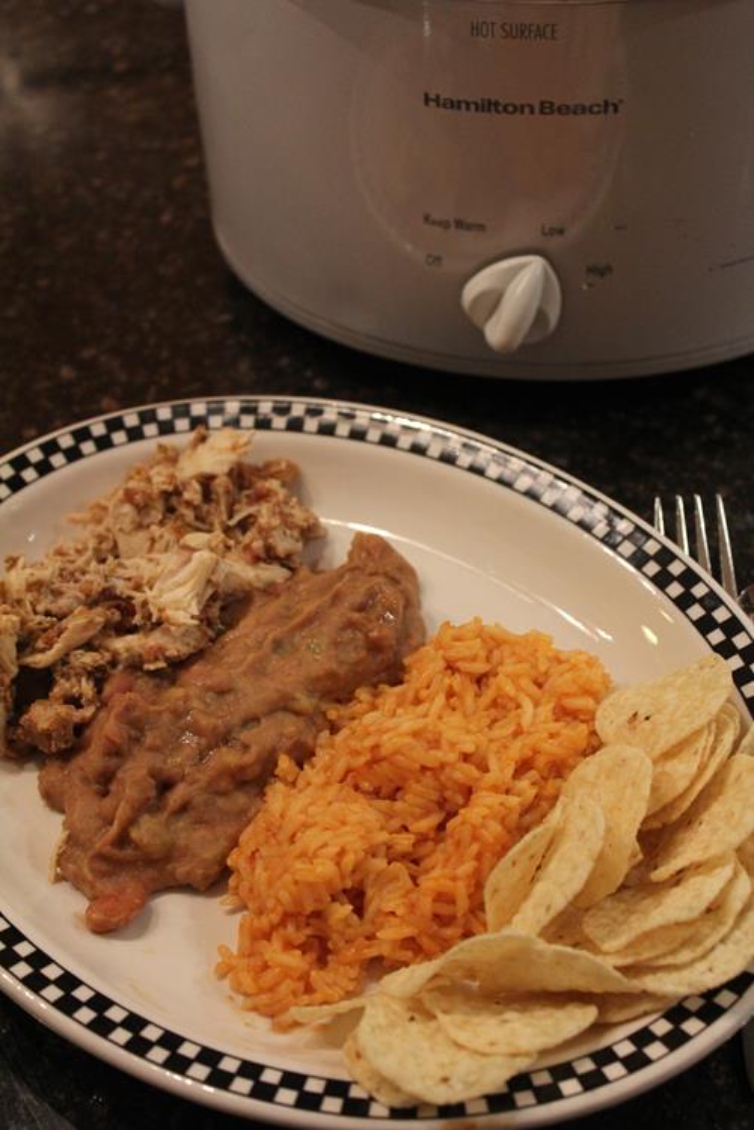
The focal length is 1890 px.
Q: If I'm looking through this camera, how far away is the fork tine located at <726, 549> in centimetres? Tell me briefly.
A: Around 65.5cm.
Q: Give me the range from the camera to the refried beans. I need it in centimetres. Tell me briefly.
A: The refried beans sits about 58.9cm away.
